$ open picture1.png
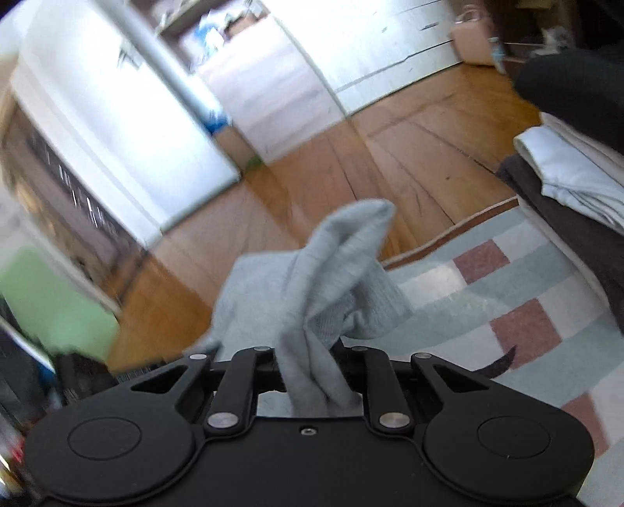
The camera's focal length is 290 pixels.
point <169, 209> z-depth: 1.553 metres
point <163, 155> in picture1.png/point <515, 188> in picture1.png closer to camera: point <515, 188> in picture1.png
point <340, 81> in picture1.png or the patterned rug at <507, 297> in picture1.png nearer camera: the patterned rug at <507, 297> in picture1.png
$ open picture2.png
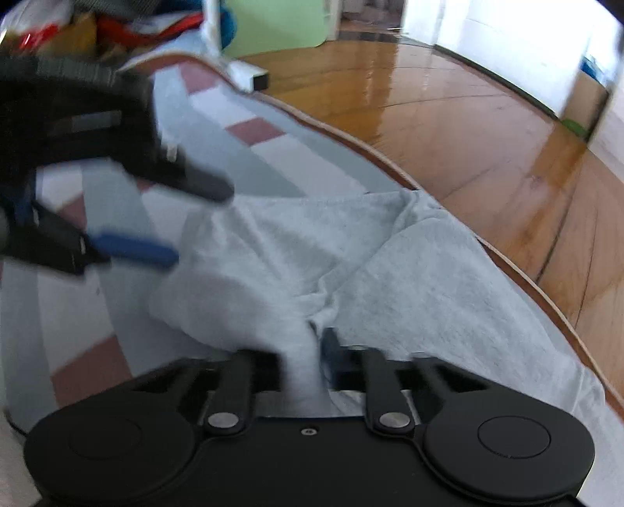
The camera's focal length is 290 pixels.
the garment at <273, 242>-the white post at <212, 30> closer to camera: the garment
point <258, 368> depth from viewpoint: 0.085 metres
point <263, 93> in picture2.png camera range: 0.421 metres
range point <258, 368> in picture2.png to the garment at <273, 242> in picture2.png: 0.127 metres
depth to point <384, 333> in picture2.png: 0.162 metres
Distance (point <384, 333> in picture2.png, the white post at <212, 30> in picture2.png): 0.512 metres
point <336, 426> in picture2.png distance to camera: 0.055 metres
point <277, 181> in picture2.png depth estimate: 0.293 metres
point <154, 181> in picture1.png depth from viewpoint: 1.433 metres
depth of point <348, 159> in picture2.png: 0.321 metres
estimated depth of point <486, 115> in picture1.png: 0.580 metres
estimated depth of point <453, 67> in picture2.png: 0.769 metres
